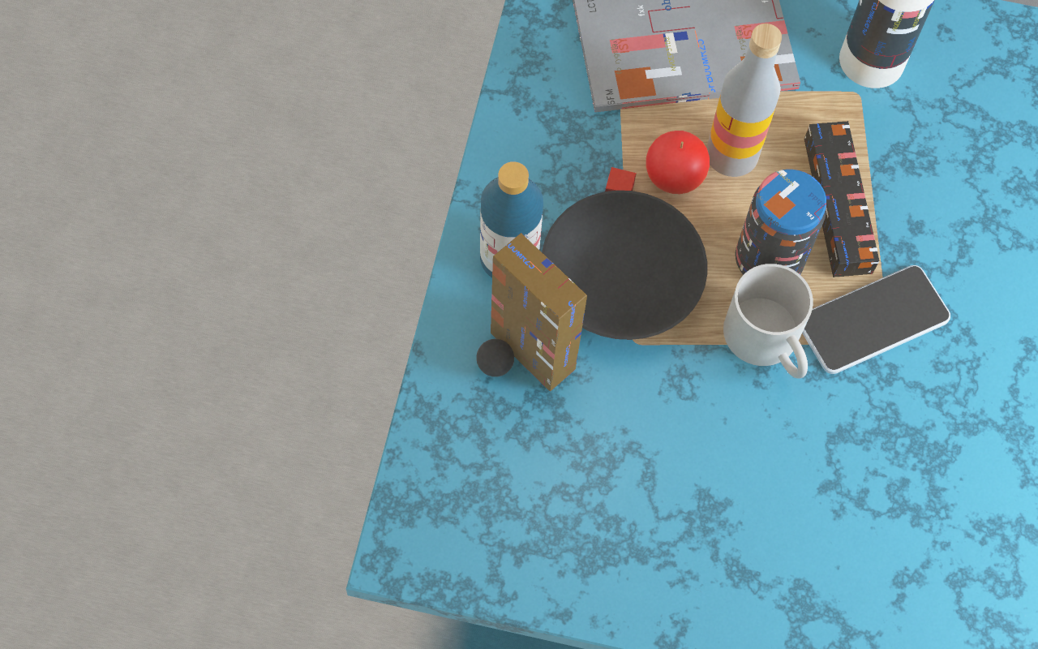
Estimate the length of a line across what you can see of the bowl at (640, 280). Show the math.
Actual size ≈ 17.1 cm
Opposite edges: (594, 195), (667, 330)
Apparent size = √((667 - 594)² + (330 - 195)²) = 153 px
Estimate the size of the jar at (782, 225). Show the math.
Actual size ≈ 10.1 cm
Opposite edges: (770, 263), (800, 171)
Apparent size = √((800 - 770)² + (263 - 171)²) = 97 px
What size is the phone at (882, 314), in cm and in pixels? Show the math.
Actual size ≈ 15.6 cm
Opposite edges: (811, 346), (936, 290)
Apparent size = √((936 - 811)² + (346 - 290)²) = 137 px
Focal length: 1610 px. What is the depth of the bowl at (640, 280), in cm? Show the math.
Distance = focal length × actual size / apparent size = 1610 × 17.1 / 153 = 179.9 cm
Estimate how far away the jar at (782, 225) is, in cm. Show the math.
Distance = focal length × actual size / apparent size = 1610 × 10.1 / 97 = 167.6 cm
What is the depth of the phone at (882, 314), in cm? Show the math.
Distance = focal length × actual size / apparent size = 1610 × 15.6 / 137 = 183.3 cm
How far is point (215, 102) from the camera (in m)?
2.644
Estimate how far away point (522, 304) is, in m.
1.575
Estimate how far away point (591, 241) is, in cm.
175.6
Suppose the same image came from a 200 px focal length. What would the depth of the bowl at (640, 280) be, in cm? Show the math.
Distance = focal length × actual size / apparent size = 200 × 17.1 / 153 = 22.4 cm
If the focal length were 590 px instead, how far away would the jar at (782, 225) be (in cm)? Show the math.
Distance = focal length × actual size / apparent size = 590 × 10.1 / 97 = 61.4 cm
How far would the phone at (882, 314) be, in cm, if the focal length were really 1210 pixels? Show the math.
Distance = focal length × actual size / apparent size = 1210 × 15.6 / 137 = 137.8 cm
